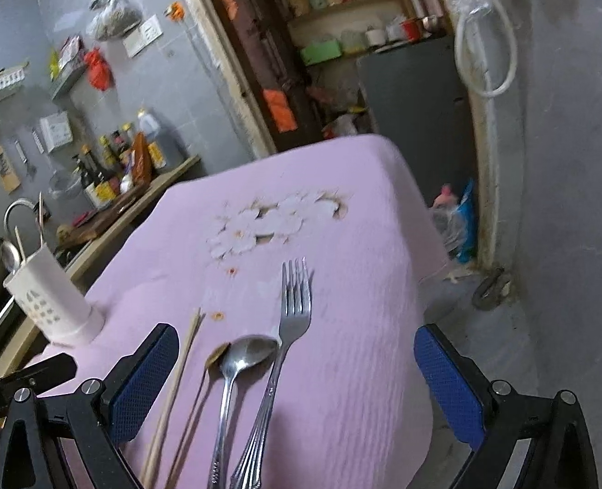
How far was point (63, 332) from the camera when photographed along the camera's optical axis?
25.7cm

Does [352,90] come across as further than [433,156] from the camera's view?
Yes

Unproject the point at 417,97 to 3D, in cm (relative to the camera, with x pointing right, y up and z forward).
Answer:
(46.7, 58.2, 95.3)

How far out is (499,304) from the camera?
0.829 m

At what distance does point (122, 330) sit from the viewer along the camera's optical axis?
10.24 inches

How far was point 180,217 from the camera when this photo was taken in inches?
18.26

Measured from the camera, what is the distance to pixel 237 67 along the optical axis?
2.467 ft

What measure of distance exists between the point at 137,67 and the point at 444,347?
112.0cm

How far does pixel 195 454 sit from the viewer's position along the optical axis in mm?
130

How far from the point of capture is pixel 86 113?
88.4 centimetres

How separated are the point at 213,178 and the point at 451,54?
1022 millimetres

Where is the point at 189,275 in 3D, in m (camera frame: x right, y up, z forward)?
(-0.124, -0.035, 0.300)

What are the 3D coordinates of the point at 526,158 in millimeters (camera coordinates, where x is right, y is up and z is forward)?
(673, 256, 617)

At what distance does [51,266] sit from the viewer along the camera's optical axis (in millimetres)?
239

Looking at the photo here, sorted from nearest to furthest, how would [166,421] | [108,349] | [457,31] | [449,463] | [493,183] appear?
[166,421], [108,349], [457,31], [449,463], [493,183]

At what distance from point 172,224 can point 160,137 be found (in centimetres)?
55.5

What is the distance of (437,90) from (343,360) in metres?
1.142

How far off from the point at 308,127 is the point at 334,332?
1.536 meters

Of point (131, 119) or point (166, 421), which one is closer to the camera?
point (166, 421)

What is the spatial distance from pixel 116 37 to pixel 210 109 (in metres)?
0.486

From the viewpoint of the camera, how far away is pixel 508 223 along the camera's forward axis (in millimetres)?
791

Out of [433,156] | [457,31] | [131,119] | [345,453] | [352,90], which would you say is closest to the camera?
[345,453]

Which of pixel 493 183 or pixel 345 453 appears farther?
pixel 493 183
